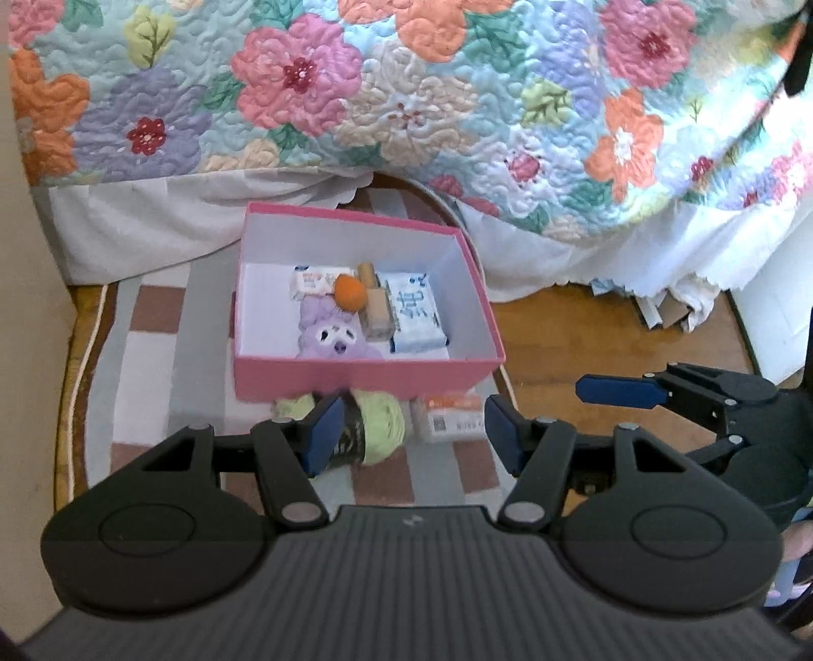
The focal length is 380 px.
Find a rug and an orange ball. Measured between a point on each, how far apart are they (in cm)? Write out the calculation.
Rug: pixel (152, 356), depth ≈ 35.5 cm
Orange ball: pixel (348, 292), depth ≈ 45.4 cm
Offset across the image ≈ 22.9 cm
Depth offset = 45.4 − 35.5 = 9.9 cm
Distance = √(offset across the image² + depth offset²) = √(22.9² + 9.9²) = 24.9 cm
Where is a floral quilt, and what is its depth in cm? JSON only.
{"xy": [406, 102], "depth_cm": 36.1}
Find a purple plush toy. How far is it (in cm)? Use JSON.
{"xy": [333, 335], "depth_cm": 42.3}
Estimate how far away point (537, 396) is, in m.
0.553
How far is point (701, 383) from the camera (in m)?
0.163
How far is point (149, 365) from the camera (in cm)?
34.8
